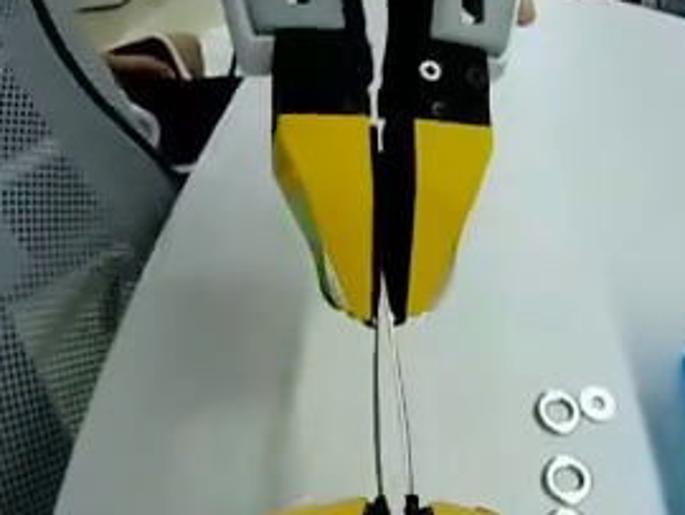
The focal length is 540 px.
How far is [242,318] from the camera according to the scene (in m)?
0.23

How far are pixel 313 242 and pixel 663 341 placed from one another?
0.18m

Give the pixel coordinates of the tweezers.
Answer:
[379,407]

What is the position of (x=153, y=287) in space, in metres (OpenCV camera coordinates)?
(-0.087, 0.014, 0.236)

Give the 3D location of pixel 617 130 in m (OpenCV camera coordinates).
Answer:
(0.203, -0.096, 0.355)

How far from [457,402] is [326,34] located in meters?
0.14

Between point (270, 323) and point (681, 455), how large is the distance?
0.18 meters

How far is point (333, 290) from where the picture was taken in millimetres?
121

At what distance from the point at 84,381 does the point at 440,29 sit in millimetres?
226

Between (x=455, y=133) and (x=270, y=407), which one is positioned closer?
(x=455, y=133)

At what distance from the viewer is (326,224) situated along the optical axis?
11.5cm

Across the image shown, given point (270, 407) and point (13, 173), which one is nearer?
point (270, 407)

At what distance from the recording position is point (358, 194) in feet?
0.38

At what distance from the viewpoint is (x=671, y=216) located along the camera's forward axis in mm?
283

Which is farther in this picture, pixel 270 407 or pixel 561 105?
pixel 561 105

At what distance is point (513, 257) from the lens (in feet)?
0.83

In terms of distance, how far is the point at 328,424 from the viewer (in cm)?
18.9

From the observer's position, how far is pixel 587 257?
25.5 cm
